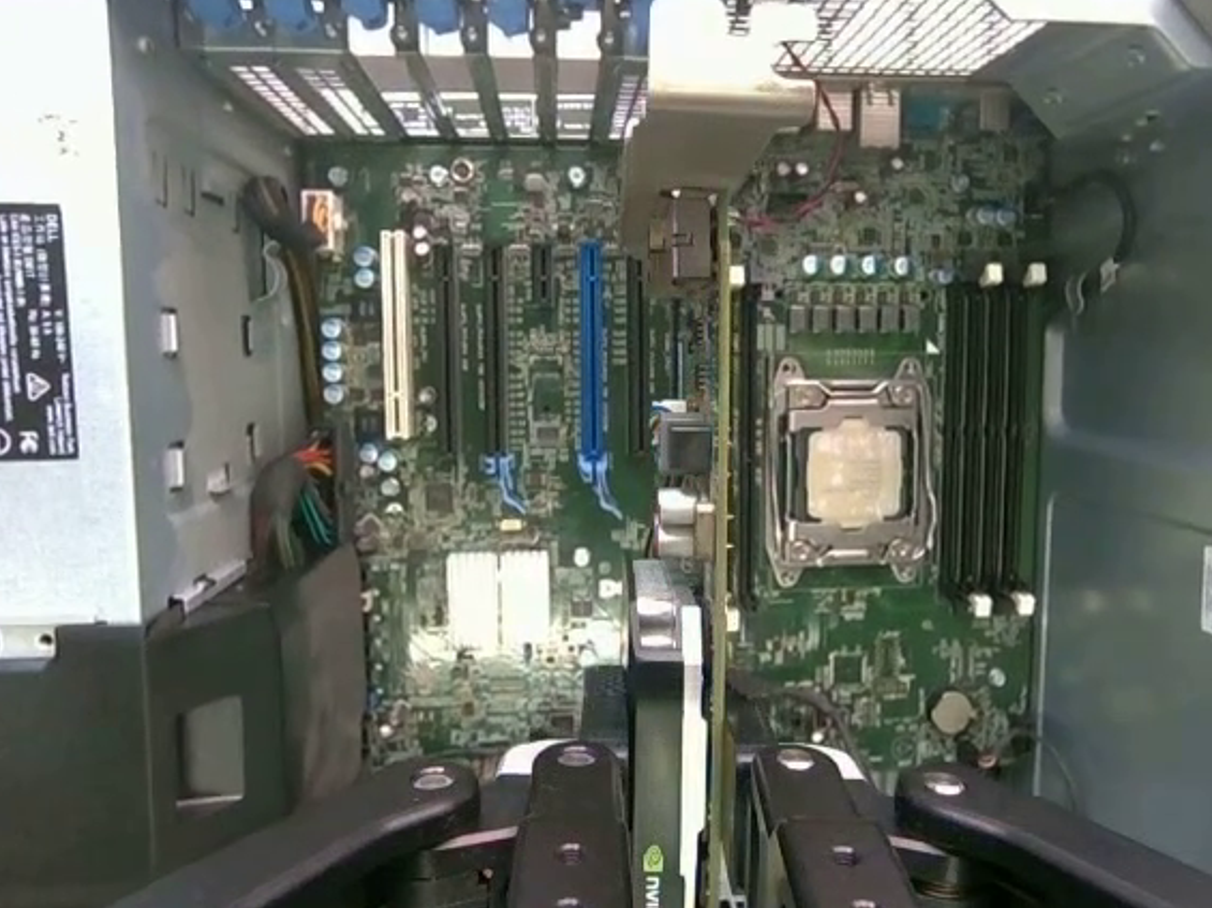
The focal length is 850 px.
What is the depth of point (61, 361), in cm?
21.1
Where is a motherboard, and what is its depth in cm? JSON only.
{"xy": [511, 370], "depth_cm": 36.4}
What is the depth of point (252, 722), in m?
0.245
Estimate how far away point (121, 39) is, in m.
0.212
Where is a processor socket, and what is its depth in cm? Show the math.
Location: (850, 460)
Edge pixels: (849, 381), (849, 565)
Apparent size = 565 − 381 = 184 px
Physical size ≈ 8.3 cm
Depth = focal length × physical size ÷ apparent size = 850 × 8.3 ÷ 184 = 38.3 cm
